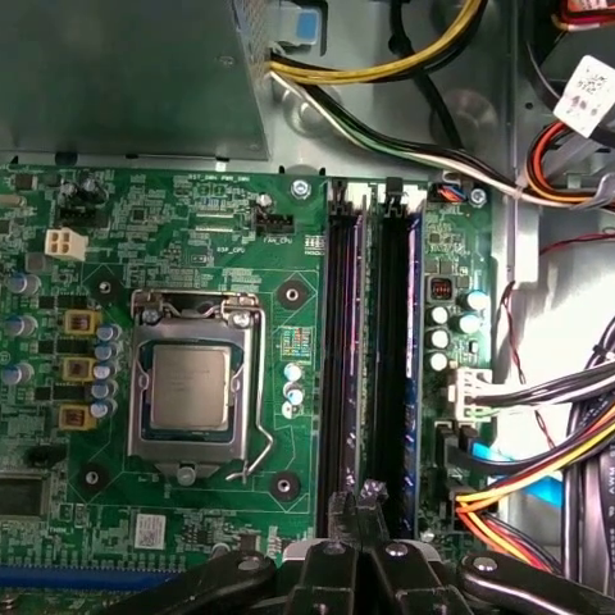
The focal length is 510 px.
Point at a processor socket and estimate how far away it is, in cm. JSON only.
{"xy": [190, 387], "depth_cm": 19.5}
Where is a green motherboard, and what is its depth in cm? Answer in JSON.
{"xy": [32, 255], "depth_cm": 19.8}
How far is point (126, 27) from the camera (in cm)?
12.9
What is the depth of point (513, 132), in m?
0.217
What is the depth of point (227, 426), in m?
0.195
